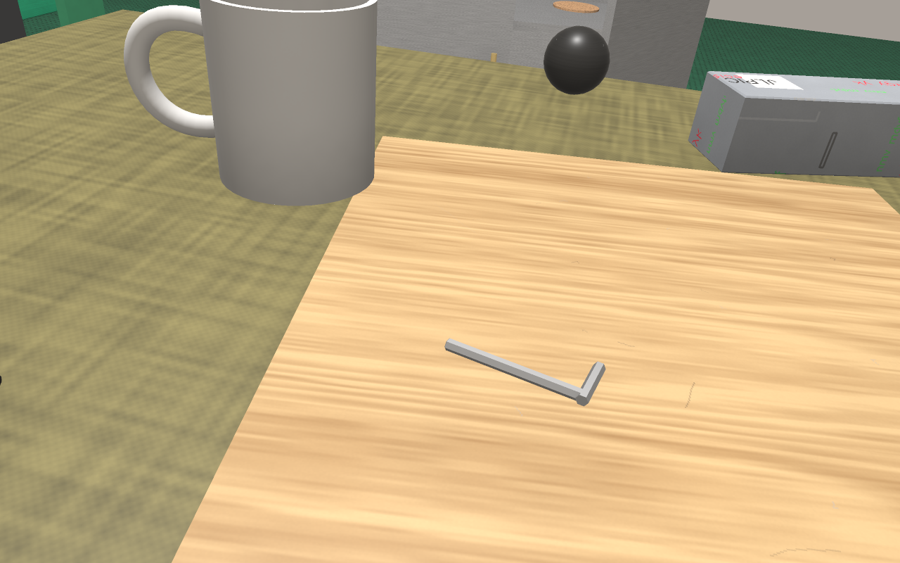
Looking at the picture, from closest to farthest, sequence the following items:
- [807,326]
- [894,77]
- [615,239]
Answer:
[807,326]
[615,239]
[894,77]

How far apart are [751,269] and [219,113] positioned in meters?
0.223

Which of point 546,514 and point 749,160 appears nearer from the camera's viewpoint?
point 546,514

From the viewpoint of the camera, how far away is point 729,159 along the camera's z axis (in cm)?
34.7

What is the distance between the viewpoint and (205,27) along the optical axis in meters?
0.259

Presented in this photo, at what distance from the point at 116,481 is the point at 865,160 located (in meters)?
0.374

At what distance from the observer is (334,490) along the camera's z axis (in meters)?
0.161

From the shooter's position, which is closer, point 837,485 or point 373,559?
point 373,559

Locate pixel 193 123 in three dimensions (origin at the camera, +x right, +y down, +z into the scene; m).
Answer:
(-0.112, -0.069, 0.295)

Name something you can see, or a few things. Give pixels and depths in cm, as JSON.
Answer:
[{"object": "ball", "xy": [576, 60], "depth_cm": 42.1}]

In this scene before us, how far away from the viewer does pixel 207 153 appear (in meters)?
0.325

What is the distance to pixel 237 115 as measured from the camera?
266 millimetres

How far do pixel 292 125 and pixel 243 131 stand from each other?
0.021 meters

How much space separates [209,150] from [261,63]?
91 millimetres

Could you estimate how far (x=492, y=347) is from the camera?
0.213 metres

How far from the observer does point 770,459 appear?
181mm

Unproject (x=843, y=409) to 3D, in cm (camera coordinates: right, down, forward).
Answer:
(11.7, 3.8, 20.1)

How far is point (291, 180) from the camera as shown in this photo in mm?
277
